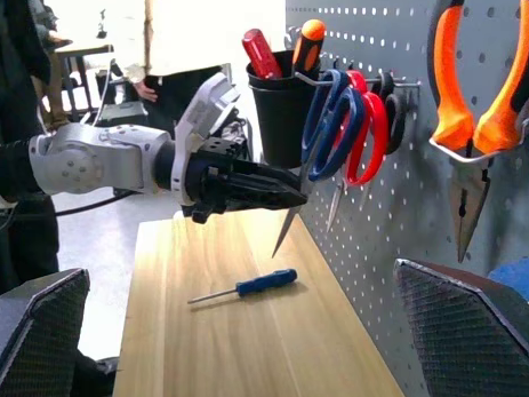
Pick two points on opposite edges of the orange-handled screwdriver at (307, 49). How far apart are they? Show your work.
Real span ≈ 5.2 cm
Edges: (301, 72), (316, 19)
Apparent span = √((316 - 301)² + (72 - 19)²) = 55 px
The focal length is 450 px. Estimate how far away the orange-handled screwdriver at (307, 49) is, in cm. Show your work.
Distance from the camera = focal length × real span / apparent span = 450 × 5.2 / 55 = 42.5 cm
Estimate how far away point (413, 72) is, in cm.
32.6
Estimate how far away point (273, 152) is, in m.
0.552
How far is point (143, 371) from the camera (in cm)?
50.5
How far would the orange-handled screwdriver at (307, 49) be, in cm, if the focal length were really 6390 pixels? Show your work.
Distance from the camera = focal length × real span / apparent span = 6390 × 5.2 / 55 = 604.1 cm
